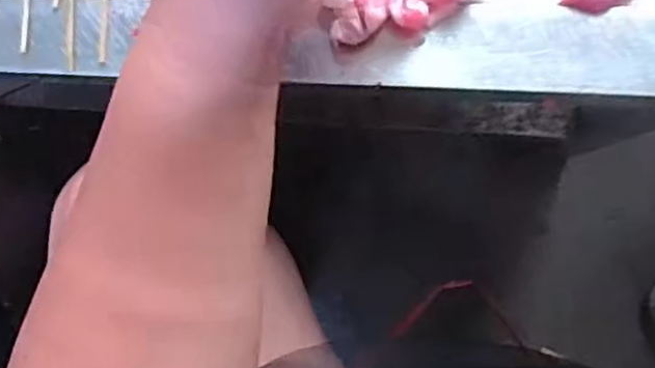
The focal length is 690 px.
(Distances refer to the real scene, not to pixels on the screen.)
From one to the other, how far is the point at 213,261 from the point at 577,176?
658mm

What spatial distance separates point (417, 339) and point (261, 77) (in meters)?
0.63

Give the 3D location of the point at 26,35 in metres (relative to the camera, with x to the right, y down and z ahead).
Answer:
(-0.141, -0.070, 0.305)

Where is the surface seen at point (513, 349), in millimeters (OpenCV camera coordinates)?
(205, 188, 821)

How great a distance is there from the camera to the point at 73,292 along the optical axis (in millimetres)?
246

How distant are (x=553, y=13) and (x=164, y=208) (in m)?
0.18

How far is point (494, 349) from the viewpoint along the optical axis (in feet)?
2.70

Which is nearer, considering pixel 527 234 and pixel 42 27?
pixel 42 27

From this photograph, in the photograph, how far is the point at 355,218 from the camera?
31.56 inches

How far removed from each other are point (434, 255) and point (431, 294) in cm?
4.6

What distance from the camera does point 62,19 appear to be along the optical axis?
30.6 centimetres

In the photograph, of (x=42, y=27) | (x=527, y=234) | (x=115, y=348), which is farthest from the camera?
(x=527, y=234)

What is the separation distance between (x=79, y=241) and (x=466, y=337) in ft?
2.12

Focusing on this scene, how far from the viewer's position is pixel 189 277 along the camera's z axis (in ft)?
0.79

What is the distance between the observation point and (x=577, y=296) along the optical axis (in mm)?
829

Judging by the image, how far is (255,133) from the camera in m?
0.25

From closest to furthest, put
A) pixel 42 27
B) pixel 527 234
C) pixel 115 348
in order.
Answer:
pixel 115 348 → pixel 42 27 → pixel 527 234

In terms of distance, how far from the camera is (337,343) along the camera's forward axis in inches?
30.74

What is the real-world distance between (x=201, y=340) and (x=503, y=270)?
628 mm

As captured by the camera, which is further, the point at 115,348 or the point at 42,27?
the point at 42,27

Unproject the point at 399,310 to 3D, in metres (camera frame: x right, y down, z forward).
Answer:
(0.078, 0.146, 0.811)

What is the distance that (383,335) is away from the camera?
2.629 feet
